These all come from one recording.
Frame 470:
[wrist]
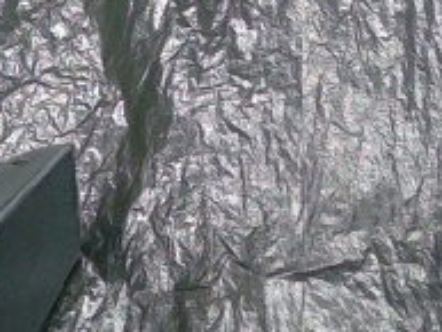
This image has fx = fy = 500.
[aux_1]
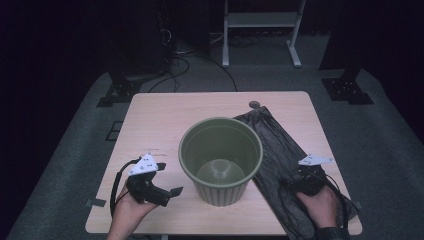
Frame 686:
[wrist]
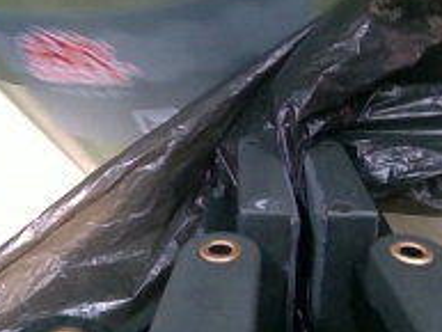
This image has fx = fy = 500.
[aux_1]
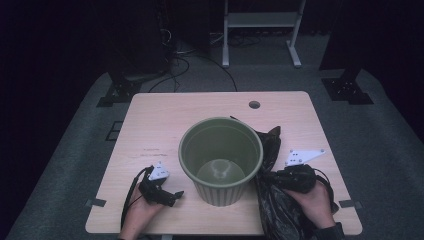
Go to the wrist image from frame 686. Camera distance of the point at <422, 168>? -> The depth is 9.4 cm.
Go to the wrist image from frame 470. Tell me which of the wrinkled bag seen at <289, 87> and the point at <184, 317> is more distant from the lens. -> I think the wrinkled bag seen at <289, 87>.
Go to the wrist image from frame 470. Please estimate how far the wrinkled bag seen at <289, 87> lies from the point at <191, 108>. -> roughly 2.8 cm
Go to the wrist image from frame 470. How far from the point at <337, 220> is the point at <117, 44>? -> Roughly 7.3 cm in a straight line.
